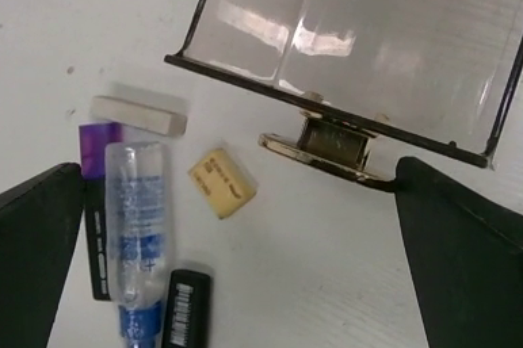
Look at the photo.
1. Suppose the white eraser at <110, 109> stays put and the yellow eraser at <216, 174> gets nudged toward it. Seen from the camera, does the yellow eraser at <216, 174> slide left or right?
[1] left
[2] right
1
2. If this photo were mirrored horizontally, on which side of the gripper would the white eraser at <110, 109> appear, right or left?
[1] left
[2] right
2
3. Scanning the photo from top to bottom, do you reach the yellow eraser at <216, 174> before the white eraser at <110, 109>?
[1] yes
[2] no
2
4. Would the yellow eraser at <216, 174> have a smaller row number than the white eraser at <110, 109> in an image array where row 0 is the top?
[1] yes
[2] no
2
